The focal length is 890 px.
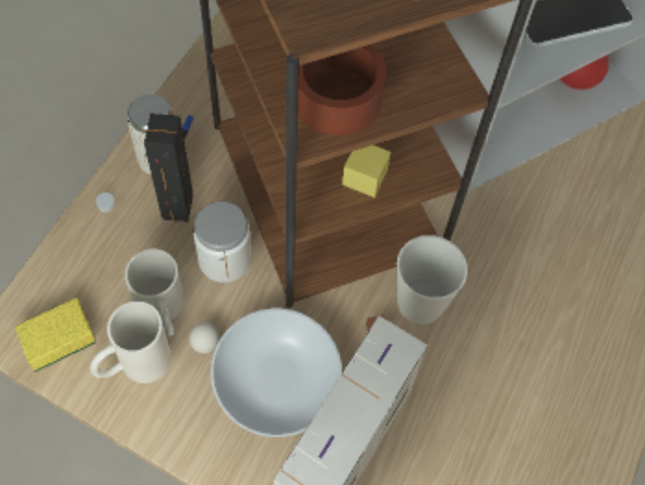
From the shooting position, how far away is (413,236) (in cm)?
127.0

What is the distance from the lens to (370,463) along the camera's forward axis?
1141mm

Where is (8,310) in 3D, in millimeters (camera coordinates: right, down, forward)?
(-428, 92, 1208)

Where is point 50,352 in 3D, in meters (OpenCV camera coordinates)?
(-0.348, 0.141, 1.147)

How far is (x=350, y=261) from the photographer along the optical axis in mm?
1248

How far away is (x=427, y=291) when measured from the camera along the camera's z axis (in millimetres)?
1242

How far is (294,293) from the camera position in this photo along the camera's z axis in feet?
4.015

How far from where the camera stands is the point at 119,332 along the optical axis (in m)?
1.135

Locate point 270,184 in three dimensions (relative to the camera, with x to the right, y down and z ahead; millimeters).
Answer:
(-64, -72, 1098)

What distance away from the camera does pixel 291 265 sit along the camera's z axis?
1.108 metres

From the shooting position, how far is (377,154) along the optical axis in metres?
1.073

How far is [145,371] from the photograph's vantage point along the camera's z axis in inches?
44.59
